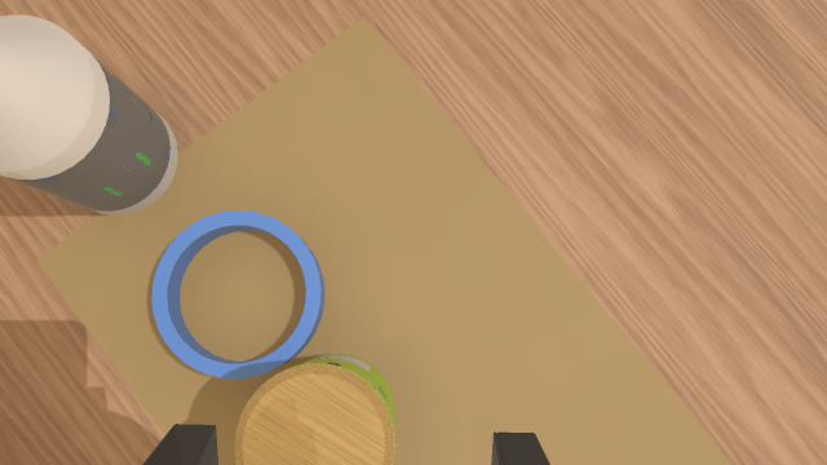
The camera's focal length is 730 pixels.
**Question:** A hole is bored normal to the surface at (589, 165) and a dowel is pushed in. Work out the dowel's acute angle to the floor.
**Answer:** around 90°

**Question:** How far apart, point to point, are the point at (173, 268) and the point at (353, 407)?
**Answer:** around 6.2 inches

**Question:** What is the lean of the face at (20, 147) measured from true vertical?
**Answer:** around 32°

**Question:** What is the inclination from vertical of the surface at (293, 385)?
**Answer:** around 89°

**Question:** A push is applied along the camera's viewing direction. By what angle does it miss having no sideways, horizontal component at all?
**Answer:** around 7°

